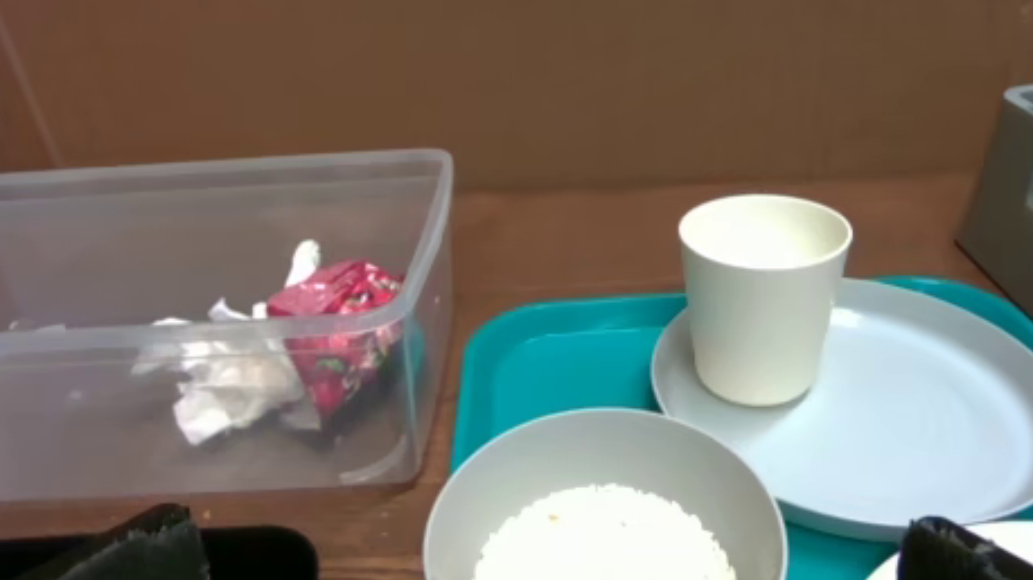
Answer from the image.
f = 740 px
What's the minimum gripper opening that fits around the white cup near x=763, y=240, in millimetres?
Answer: 63 millimetres
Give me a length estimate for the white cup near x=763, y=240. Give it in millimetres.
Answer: 102 millimetres
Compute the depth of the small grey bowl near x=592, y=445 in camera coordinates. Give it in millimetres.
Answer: 300 millimetres
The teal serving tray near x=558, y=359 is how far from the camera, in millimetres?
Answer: 406 millimetres
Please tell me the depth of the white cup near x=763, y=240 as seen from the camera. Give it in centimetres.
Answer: 36.3 centimetres
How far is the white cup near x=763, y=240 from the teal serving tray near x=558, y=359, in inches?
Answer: 5.0 inches
